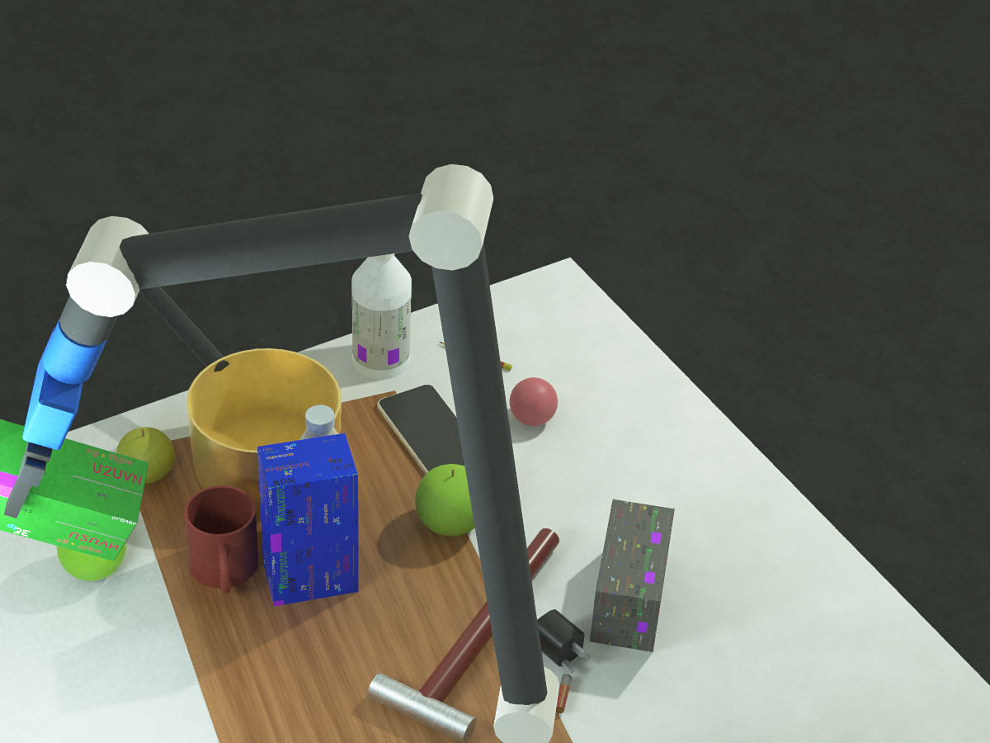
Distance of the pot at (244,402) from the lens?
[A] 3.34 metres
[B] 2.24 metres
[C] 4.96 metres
B
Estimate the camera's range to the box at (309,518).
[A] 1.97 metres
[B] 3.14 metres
A
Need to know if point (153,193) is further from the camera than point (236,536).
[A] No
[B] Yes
B
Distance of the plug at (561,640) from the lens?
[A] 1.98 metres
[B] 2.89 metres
A
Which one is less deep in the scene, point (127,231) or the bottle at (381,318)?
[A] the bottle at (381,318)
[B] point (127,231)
B
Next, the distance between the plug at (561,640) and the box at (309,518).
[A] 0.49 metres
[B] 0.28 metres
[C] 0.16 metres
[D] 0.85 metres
B
